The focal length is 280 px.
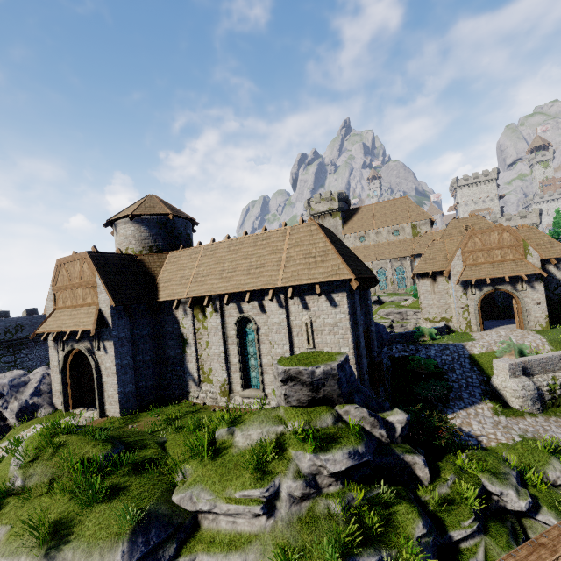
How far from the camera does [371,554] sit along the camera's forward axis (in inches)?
278

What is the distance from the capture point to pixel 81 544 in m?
6.81

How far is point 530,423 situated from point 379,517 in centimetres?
1224

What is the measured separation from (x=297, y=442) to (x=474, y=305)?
78.5 feet

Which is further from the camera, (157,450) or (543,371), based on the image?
(543,371)

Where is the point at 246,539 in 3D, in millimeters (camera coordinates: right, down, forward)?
(-870, 6677, 7230)

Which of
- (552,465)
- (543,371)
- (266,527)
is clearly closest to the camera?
(266,527)

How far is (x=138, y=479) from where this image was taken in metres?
8.53

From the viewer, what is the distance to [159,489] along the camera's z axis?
26.5 ft

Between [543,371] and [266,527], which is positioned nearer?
[266,527]

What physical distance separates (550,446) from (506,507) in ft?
16.7

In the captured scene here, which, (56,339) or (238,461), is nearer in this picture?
(238,461)

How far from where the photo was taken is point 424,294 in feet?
97.8

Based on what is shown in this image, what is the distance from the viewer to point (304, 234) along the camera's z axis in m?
14.4

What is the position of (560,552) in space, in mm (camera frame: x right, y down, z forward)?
(3925, 3815, 3932)

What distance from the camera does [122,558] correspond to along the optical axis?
6.57m

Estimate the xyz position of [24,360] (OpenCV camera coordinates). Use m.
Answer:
(-31.02, 9.70, 33.94)

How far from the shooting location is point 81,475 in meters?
8.40

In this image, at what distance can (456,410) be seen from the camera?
1530cm

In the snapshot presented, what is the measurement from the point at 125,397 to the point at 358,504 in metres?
12.6

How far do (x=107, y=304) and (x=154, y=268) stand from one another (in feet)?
13.5

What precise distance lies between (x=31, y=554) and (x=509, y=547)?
42.2 feet

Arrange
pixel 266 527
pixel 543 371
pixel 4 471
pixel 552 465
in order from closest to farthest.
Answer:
pixel 266 527 → pixel 4 471 → pixel 552 465 → pixel 543 371
